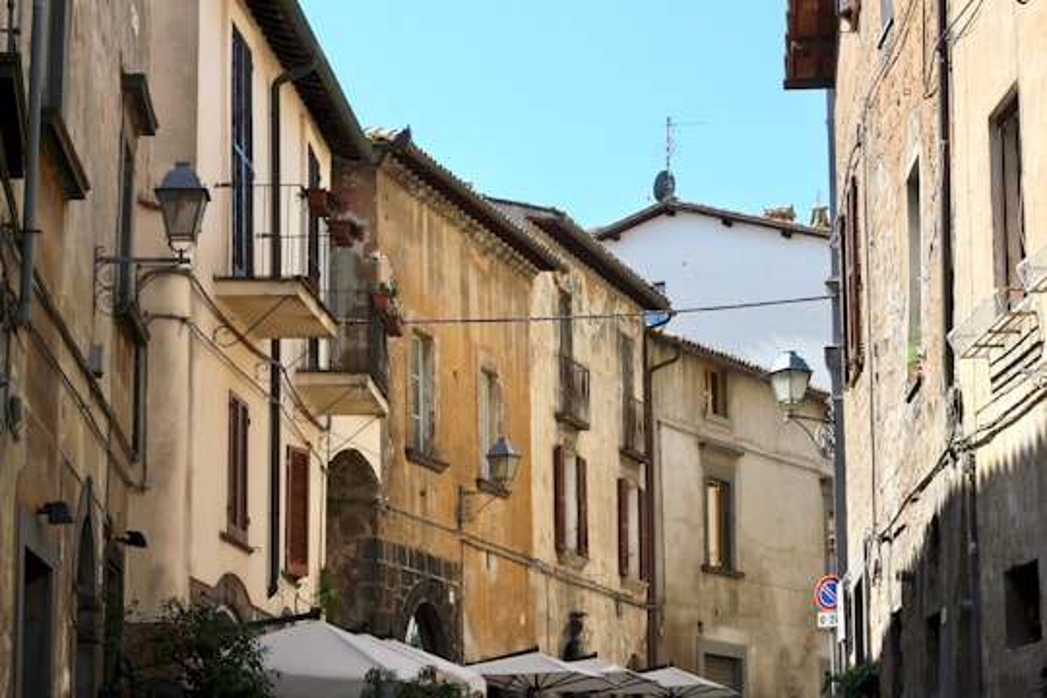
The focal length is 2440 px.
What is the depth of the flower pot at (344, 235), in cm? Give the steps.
Opposite edges: (329, 231), (364, 231)
True size ≈ 32.2 cm
Apparent size = 364 − 329 = 35 px
Depth = focal length × true size ÷ apparent size = 2440 × 32.2 ÷ 35 = 2244.8 cm
